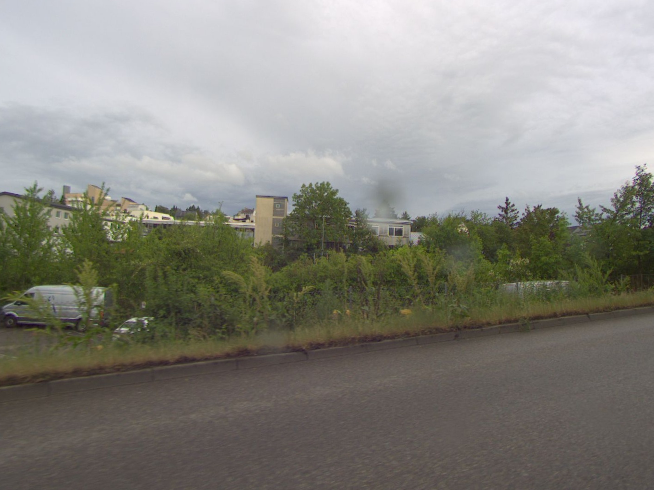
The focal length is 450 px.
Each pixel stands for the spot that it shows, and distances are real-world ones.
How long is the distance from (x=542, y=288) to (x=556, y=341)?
690 centimetres

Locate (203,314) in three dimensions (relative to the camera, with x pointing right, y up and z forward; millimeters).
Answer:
(-2018, -1084, 7219)

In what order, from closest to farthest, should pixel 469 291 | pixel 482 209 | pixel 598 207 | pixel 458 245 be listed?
pixel 469 291 < pixel 598 207 < pixel 458 245 < pixel 482 209

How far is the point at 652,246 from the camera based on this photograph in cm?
2706

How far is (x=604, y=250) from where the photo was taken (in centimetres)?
2845

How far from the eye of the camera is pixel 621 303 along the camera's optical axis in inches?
441

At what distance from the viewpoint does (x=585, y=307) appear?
10.3 meters

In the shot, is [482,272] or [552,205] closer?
[482,272]

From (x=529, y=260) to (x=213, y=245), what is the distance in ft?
64.9

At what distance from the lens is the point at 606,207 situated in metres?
28.2

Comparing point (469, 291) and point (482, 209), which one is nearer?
point (469, 291)

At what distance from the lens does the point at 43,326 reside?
2596 cm

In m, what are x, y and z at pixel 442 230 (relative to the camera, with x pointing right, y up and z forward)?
(15.96, 1.96, 65.09)

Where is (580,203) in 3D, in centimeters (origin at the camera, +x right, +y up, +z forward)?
(1519, 240, 2894)

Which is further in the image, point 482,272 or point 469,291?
point 482,272

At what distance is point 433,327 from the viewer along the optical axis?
7497 mm

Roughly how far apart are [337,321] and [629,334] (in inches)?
193

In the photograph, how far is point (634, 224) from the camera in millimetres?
29148

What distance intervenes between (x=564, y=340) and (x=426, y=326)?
6.81ft

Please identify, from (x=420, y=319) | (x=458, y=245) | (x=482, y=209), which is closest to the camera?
(x=420, y=319)

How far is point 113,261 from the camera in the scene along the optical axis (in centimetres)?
2984

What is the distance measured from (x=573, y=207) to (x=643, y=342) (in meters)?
25.1

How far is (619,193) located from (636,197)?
1638 millimetres
